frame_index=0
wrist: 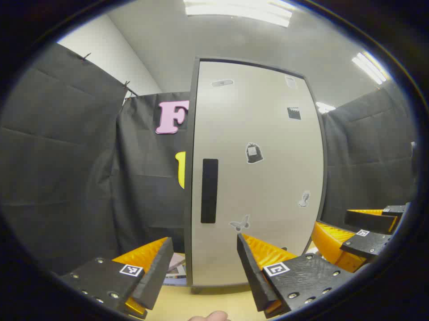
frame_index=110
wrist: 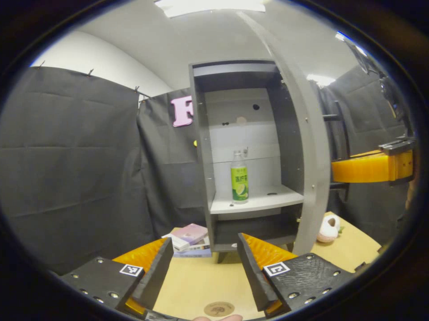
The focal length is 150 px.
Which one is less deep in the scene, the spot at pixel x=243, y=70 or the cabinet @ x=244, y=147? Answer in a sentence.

The spot at pixel x=243, y=70 sits closer.

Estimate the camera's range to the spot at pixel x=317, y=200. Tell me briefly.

Close to 35.5 cm.

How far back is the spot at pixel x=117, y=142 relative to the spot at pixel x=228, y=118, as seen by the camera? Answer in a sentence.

I'd say 16.9 cm.

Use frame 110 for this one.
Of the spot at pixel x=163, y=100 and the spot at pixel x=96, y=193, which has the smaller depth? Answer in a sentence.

The spot at pixel x=96, y=193 is nearer the lens.

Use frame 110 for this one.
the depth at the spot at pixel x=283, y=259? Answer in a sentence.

The depth is 8.0 cm.

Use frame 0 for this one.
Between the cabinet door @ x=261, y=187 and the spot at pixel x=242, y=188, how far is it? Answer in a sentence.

It's about 4.8 cm.

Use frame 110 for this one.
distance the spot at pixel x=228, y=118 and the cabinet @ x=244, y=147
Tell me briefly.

Around 20.7 cm.

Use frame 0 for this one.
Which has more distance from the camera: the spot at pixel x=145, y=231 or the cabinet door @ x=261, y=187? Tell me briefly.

Farther: the spot at pixel x=145, y=231

